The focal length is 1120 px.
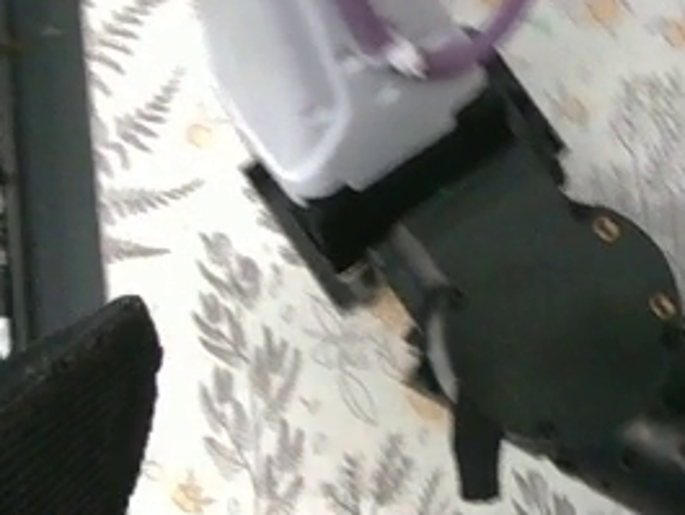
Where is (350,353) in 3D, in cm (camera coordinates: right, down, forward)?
(0.4, 3.4, 40.8)

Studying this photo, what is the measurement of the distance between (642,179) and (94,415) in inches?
12.94

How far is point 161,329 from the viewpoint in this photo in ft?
1.342

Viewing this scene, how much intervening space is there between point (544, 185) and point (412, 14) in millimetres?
52

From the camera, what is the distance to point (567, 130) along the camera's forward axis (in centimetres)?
42.0

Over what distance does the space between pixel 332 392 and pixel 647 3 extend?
193mm

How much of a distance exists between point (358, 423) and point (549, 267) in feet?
0.516

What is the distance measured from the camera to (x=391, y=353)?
1.333 feet

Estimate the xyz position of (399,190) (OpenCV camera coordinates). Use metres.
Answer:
(0.016, -0.018, 0.302)

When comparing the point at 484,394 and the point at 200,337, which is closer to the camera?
the point at 484,394

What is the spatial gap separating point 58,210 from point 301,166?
157 mm

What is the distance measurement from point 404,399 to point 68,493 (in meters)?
0.295

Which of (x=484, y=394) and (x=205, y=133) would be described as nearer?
(x=484, y=394)

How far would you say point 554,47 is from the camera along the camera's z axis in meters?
0.423

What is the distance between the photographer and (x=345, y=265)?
0.329m

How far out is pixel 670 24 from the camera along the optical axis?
16.72 inches

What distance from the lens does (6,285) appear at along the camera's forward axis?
16.19 inches

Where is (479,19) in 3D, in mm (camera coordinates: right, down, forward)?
(53, -92, 424)

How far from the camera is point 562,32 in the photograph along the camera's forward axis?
42.4 cm

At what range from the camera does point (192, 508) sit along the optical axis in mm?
403
